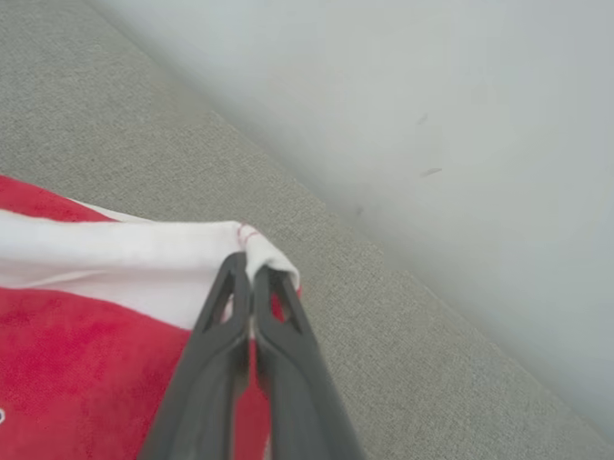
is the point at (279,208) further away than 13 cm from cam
Yes.
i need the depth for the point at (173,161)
Approx. 30.2 cm.
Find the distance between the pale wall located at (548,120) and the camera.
Approx. 30.6 cm.
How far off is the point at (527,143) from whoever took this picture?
Approx. 32.1 cm.
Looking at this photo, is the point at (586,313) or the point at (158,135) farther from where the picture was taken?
The point at (586,313).
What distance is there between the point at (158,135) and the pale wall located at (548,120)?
Approx. 25.9 cm.
